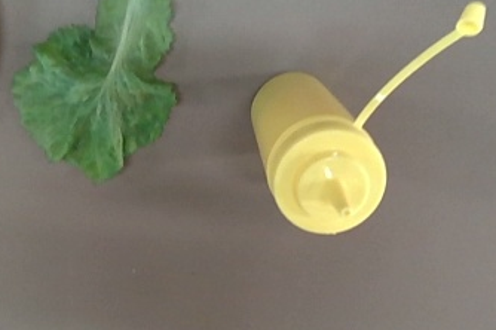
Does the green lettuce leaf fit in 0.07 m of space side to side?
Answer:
no
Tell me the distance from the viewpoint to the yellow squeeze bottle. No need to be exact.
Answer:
0.30 m
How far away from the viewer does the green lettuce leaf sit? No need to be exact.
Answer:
0.45 m
